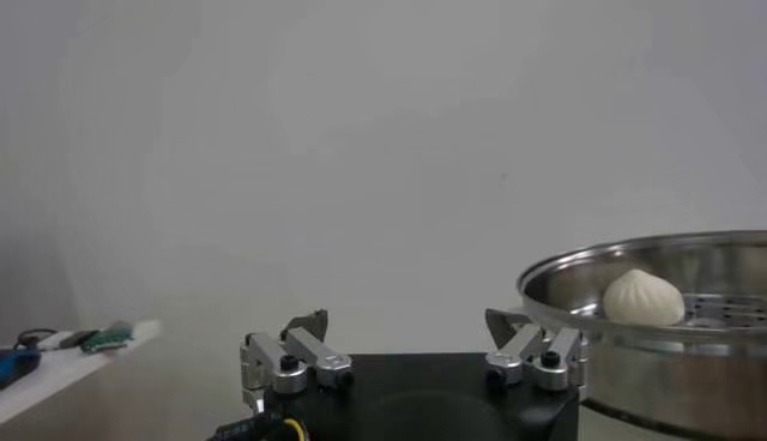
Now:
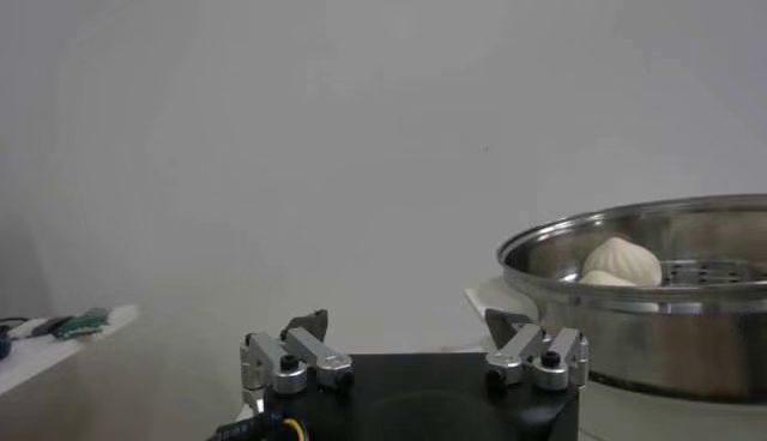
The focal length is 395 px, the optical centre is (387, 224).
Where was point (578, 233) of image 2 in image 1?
[598, 263]
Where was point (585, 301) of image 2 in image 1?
[606, 337]
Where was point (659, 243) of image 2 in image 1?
[682, 277]
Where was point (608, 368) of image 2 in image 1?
[632, 407]
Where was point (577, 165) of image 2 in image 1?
[596, 194]
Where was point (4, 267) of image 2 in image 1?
[36, 279]
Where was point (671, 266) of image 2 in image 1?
[694, 300]
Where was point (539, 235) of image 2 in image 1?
[559, 264]
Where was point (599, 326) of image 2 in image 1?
[621, 363]
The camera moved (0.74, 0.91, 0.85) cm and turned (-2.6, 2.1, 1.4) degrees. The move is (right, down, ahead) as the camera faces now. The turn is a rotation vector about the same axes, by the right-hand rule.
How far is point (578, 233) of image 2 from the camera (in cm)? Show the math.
Same point in image 1: (598, 263)
Lens distortion: small
Without the rotation = (598, 263) rotated by (2.6, -2.1, -1.4) degrees = (580, 240)
Parallax in y = 240 - 233 = 7 px, too small to triangulate
Depth ≈ 47.9 cm
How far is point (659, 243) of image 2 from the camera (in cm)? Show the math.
Same point in image 1: (682, 277)
Lens distortion: small
Without the rotation = (682, 277) rotated by (2.6, -2.1, -1.4) degrees = (660, 251)
Parallax in y = 251 - 243 = 8 px, too small to triangulate
Depth ≈ 46.5 cm
